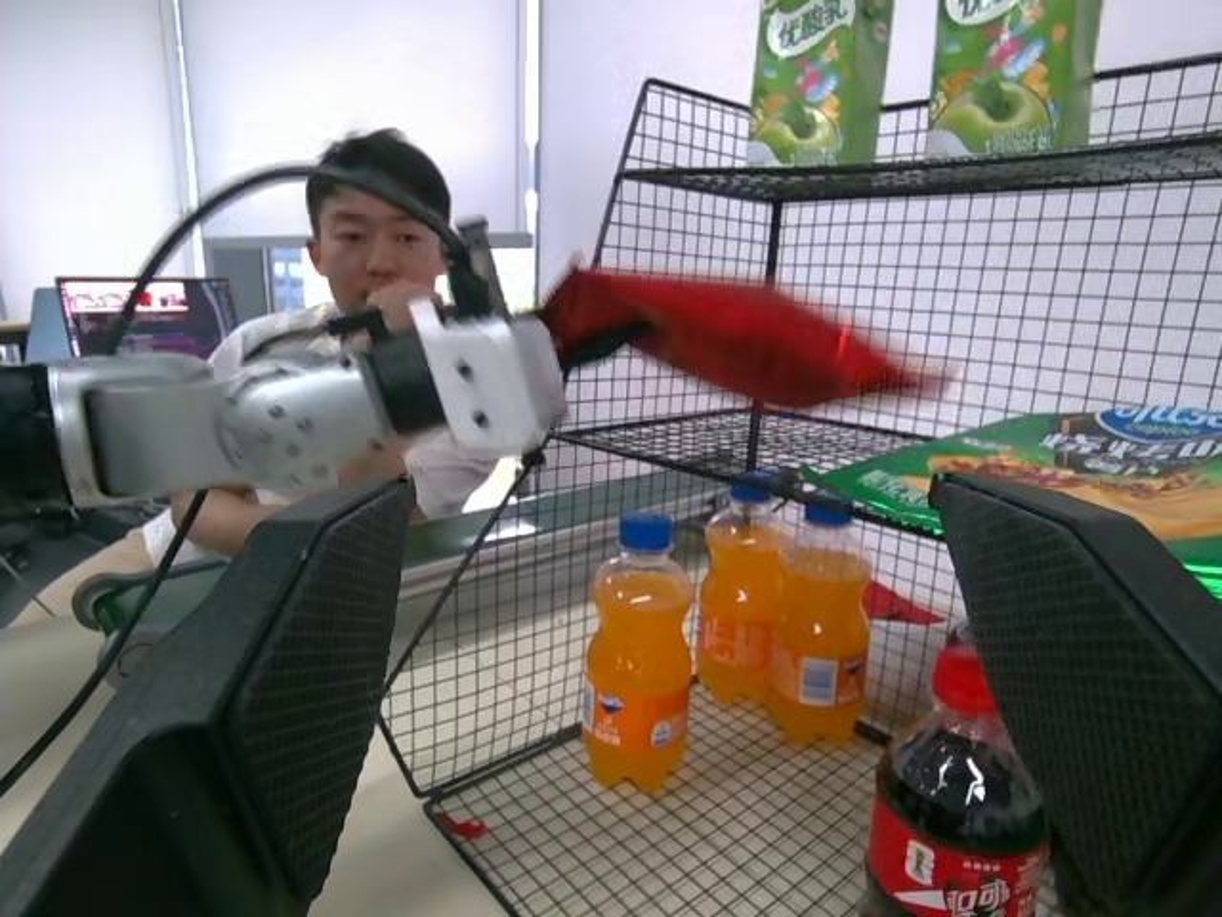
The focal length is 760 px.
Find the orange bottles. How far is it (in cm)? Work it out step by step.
Pixel: (638, 660)
Opposite edges: (630, 782), (651, 512)
Size in the image = sqrt((651 - 630)**2 + (782 - 512)**2) = 271 px
Physical size ~ 15.7 cm
Distance from the camera = focal length * physical size / size in the image = 760 * 15.7 / 271 = 44.0 cm
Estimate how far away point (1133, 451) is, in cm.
29.6
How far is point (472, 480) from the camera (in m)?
1.07
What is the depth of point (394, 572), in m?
0.09
